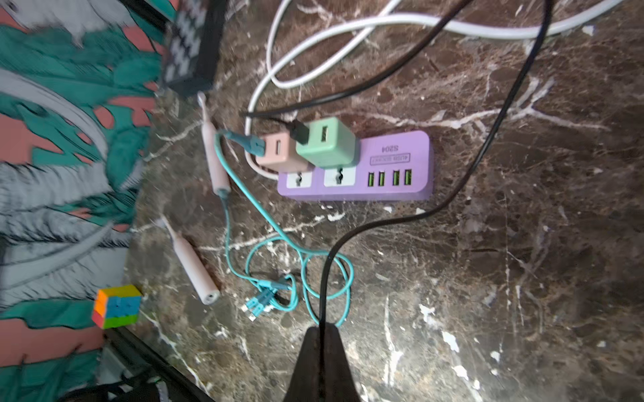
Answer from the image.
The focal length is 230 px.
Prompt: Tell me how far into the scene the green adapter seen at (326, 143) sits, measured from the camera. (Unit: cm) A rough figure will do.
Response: That's 18 cm.

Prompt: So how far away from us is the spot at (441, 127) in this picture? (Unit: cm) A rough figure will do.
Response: 21 cm, roughly.

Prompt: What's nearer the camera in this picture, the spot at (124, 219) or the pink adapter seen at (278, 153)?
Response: Pretty sure it's the pink adapter seen at (278, 153).

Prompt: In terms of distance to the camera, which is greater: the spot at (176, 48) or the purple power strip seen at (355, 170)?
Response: The spot at (176, 48).

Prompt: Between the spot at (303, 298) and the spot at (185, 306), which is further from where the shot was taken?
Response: That would be the spot at (185, 306).

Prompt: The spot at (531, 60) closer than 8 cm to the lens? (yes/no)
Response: No.

